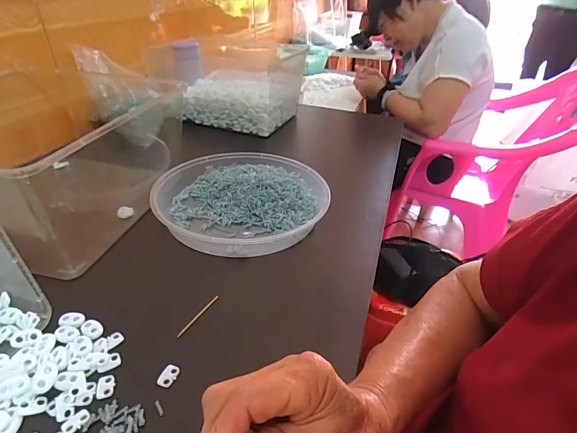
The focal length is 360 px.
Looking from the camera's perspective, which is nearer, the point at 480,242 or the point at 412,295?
the point at 412,295

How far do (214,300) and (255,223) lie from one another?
13.8cm

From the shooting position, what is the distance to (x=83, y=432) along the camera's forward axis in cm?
26.0

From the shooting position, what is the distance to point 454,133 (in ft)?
3.960

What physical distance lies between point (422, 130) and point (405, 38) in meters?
0.305

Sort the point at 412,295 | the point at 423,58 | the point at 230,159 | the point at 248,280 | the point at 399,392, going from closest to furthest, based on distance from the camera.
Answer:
the point at 399,392
the point at 248,280
the point at 230,159
the point at 412,295
the point at 423,58

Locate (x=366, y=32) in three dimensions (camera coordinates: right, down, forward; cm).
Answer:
(26.3, -61.7, 119.7)

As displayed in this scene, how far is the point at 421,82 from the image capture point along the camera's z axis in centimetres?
112.6

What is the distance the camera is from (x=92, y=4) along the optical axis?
72.3 cm

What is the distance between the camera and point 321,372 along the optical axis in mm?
204

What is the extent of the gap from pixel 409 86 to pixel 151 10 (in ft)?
2.537

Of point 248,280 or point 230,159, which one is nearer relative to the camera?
point 248,280

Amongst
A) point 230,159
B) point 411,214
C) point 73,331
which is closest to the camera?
point 73,331

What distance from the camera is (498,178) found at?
4.294 ft

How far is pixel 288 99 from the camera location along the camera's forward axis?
0.784 meters

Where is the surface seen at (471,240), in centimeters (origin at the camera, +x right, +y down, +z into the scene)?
(69.7, 9.3, 135.8)

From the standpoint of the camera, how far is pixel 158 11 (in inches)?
35.73

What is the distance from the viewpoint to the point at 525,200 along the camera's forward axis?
5.875 feet

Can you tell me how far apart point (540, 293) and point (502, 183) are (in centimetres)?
119.2

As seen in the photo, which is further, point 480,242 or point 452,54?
point 480,242

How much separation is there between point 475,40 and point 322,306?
1.155m

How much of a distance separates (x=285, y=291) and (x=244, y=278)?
48mm

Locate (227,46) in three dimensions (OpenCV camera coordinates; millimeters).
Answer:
(-231, -642, 1343)
